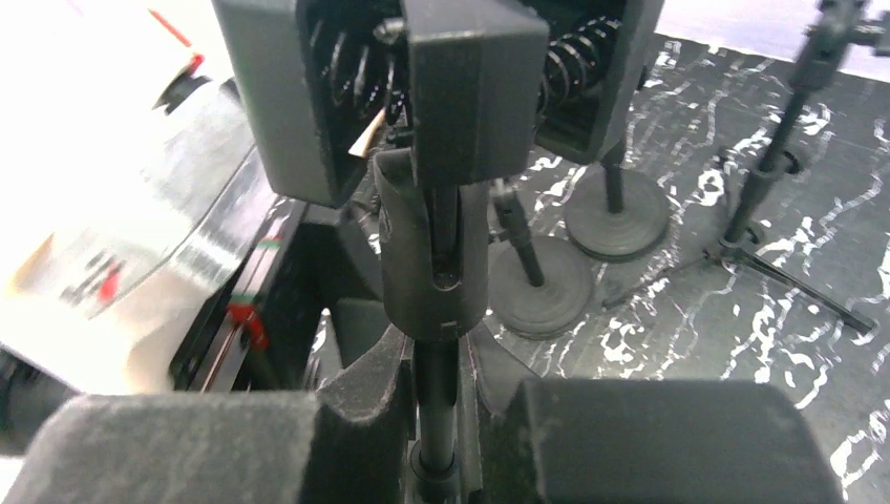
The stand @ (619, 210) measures 10 cm across.
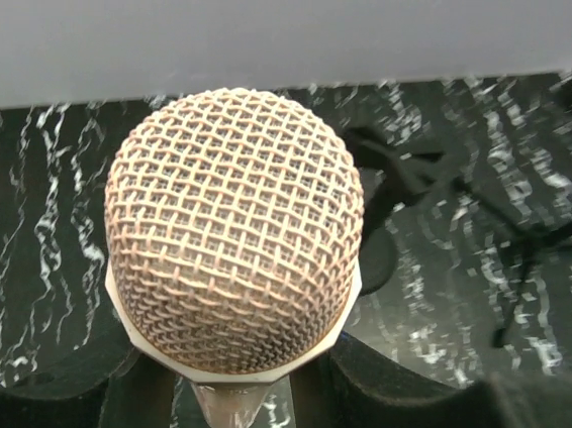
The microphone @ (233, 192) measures 6 cm across.
